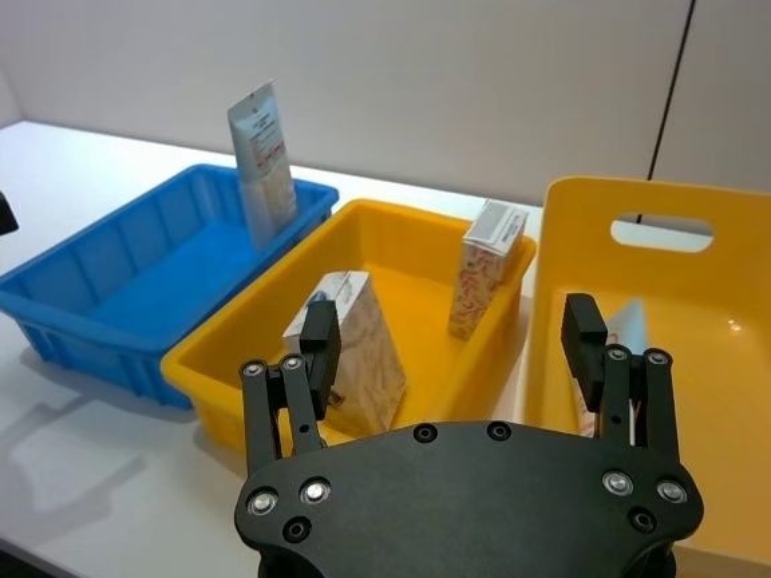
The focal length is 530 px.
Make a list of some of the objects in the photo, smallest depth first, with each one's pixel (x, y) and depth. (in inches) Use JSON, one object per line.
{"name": "patterned cardboard box", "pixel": [367, 391], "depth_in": 13.1}
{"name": "patterned cardboard box", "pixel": [490, 240], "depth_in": 14.8}
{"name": "white squeeze tube", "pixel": [268, 196], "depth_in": 17.6}
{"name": "blue plastic bin", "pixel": [111, 299], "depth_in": 18.9}
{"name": "yellow plastic bin", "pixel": [411, 257], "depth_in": 19.6}

